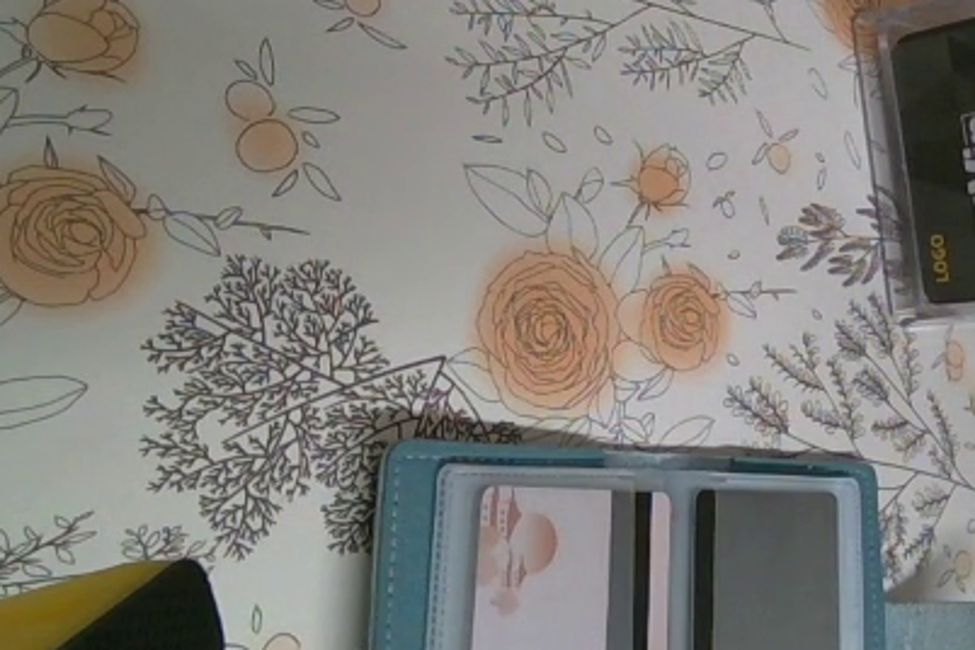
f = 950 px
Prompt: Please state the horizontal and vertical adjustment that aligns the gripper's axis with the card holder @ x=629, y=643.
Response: left: 2 millimeters / down: 103 millimeters

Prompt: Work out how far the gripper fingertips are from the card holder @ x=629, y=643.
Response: ~135 millimeters

